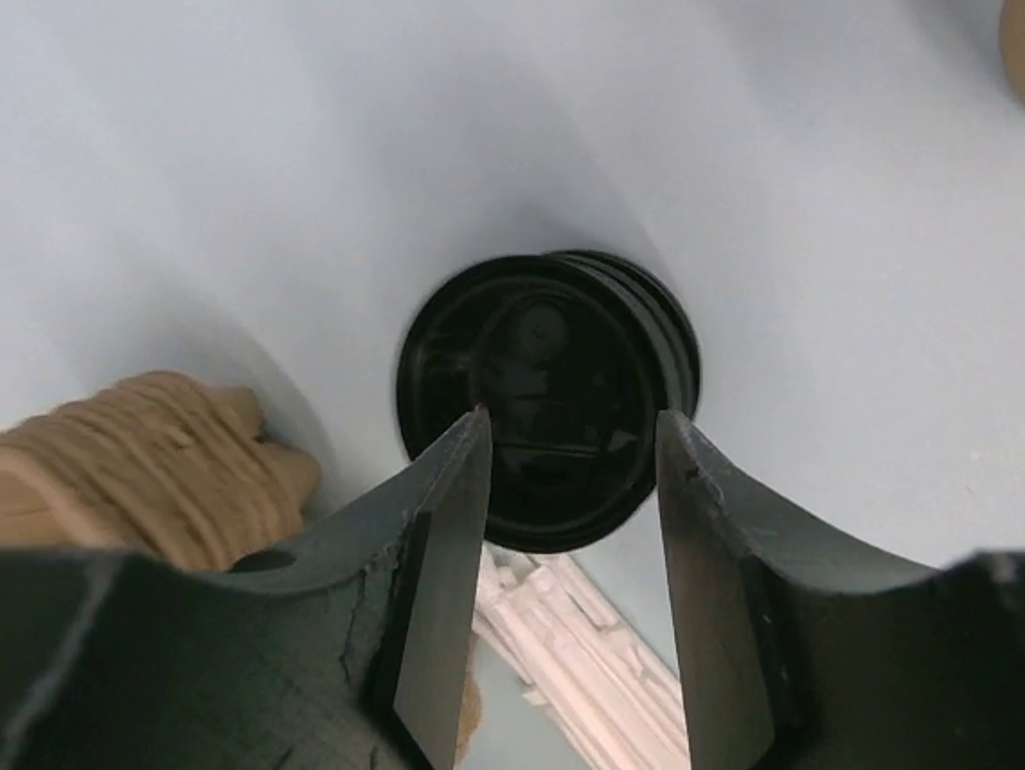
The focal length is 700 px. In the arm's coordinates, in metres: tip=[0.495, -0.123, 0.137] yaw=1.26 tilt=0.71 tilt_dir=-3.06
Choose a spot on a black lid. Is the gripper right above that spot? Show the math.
Black lid: pixel (570, 346)
Spot straight below the gripper: (639, 358)
Gap right in the picture: about -0.021 m
Gap up in the picture: about 0.002 m
Picture right, in the arm's axes = (cos(yaw), sin(yaw)) = (cos(1.26), sin(1.26)) = (0.306, 0.952)
Picture up, in the arm's axes = (-sin(yaw), cos(yaw)) = (-0.952, 0.306)
Move = gap right * picture right + gap up * picture up = -0.021 * (0.306, 0.952) + 0.002 * (-0.952, 0.306) = (-0.008, -0.019) m
Goal = tip + move = (0.495, -0.123) + (-0.008, -0.019) = (0.487, -0.142) m
Distance to move = sqrt((-0.008)^2 + (-0.019)^2) = 0.021 m
Lined up (within 0.02 m)? 0.021 >= 0.02, so no
